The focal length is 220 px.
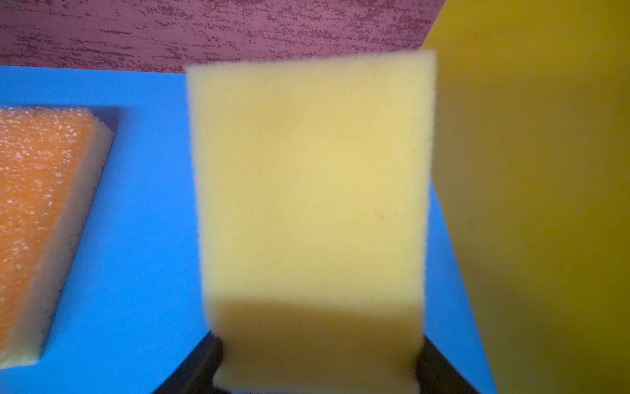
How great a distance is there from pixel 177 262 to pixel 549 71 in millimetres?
184

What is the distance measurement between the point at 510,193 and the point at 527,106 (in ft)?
0.116

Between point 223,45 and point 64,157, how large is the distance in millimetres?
265

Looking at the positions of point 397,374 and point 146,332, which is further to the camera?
point 146,332

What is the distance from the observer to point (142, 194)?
127 mm

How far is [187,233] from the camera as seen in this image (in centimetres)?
12.2

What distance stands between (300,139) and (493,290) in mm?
120

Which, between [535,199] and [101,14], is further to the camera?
[101,14]

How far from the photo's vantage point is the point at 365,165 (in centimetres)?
6.0

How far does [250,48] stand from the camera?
0.314 metres

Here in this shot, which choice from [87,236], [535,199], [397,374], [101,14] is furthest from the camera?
[101,14]

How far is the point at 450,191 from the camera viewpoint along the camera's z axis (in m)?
0.137

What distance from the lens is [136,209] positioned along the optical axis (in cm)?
12.4

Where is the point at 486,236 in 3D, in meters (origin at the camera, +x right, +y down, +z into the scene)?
(0.090, 0.021, 0.113)

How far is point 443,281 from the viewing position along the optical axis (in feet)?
0.413

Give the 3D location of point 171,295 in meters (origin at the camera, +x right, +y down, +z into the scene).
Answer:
(-0.069, 0.047, 0.109)

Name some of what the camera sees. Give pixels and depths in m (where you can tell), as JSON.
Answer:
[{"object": "orange sponge", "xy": [37, 204]}, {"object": "blue board", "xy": [143, 239], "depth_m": 0.118}]

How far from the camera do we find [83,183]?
117 mm
